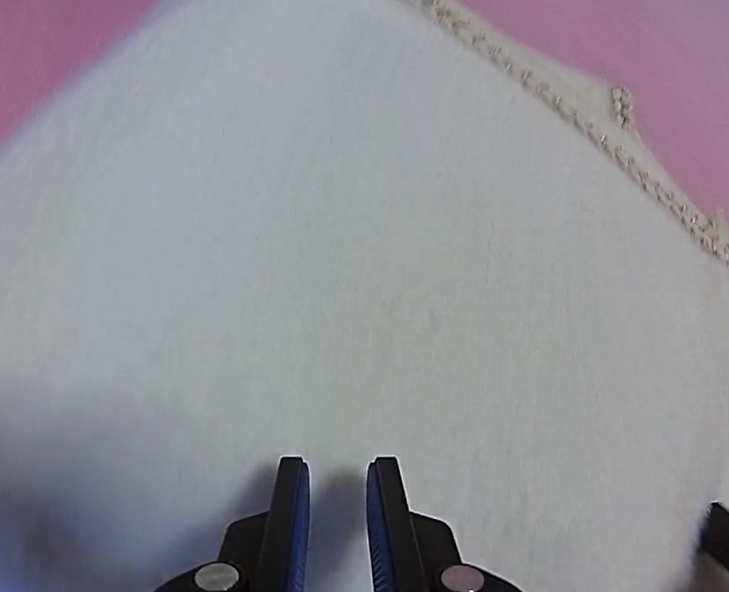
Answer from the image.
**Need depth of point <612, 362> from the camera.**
17.7 centimeters

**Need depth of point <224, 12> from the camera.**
16.4 centimeters

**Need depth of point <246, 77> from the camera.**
15.8 centimeters

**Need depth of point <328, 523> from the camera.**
12.4 centimeters

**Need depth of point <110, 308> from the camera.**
12.0 centimeters

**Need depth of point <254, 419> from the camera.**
12.5 centimeters

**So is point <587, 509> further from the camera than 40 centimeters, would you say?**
no

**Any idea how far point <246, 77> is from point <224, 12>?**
3.1 centimeters

